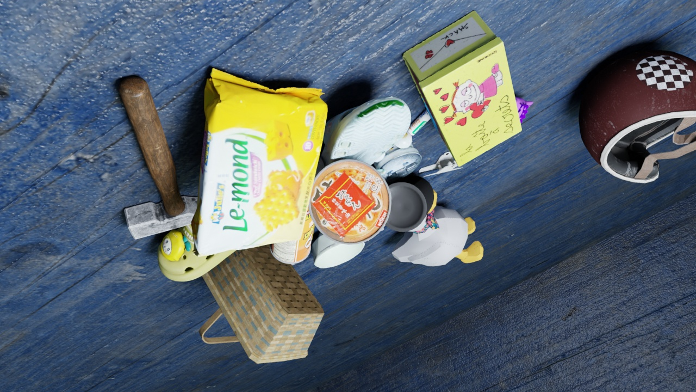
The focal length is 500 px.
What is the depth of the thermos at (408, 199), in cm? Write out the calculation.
Edge pixels: (411, 174), (411, 232)
Physical size across the line of sight ≈ 10.9 cm
Apparent size = 232 - 174 = 58 px
Depth = focal length × physical size / apparent size = 500 × 10.9 / 58 = 94.0 cm
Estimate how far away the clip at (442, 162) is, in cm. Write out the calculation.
Edge pixels: (422, 176), (452, 156)
Physical size across the line of sight ≈ 7.4 cm
Apparent size = √((452 - 422)² + (176 - 156)²) = 36 px
Depth = focal length × physical size / apparent size = 500 × 7.4 / 36 = 102.8 cm
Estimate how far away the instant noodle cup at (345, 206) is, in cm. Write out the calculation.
Edge pixels: (350, 159), (350, 243)
Physical size across the line of sight ≈ 13.0 cm
Apparent size = 243 - 159 = 84 px
Depth = focal length × physical size / apparent size = 500 × 13.0 / 84 = 77.4 cm
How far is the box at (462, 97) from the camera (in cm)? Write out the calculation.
Edge pixels: (440, 30), (501, 143)
Physical size across the line of sight ≈ 19.1 cm
Apparent size = √((501 - 440)² + (143 - 30)²) = 128 px
Depth = focal length × physical size / apparent size = 500 × 19.1 / 128 = 74.6 cm
